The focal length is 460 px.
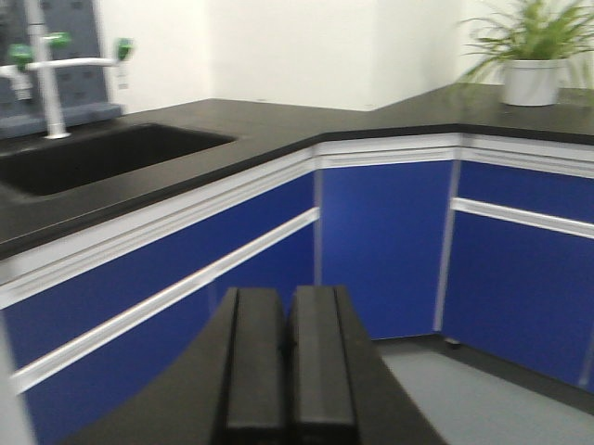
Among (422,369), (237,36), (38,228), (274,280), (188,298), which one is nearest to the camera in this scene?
(38,228)

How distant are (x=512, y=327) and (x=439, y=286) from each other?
22.0 centimetres

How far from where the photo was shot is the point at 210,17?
1662 millimetres

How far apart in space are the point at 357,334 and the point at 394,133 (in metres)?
1.149

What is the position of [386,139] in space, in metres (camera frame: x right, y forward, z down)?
(0.265, 1.204, -0.165)

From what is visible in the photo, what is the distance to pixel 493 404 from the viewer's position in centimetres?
127.5

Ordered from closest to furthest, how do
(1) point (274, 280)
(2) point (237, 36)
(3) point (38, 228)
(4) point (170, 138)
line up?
(3) point (38, 228) → (1) point (274, 280) → (4) point (170, 138) → (2) point (237, 36)

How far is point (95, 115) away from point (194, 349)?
1.392m

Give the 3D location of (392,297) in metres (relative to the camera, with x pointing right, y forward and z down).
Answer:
(0.324, 1.399, 0.288)

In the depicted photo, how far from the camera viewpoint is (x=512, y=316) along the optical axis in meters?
1.293

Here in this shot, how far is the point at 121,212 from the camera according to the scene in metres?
0.756

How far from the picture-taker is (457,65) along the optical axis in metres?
1.845

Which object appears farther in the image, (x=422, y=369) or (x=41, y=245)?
(x=422, y=369)

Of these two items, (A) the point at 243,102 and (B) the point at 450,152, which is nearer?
(B) the point at 450,152

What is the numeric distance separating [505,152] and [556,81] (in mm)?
357

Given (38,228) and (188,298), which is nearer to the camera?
(38,228)

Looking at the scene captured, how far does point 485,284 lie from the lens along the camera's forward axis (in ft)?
4.303

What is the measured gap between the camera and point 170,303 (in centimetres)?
89.9

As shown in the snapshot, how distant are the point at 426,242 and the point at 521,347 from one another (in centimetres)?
39.1

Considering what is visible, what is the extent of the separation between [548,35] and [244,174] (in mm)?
973

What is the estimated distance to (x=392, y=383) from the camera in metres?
0.082

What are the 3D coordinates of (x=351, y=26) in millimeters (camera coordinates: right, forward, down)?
(190, 1335, -511)

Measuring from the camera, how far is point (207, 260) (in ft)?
3.147
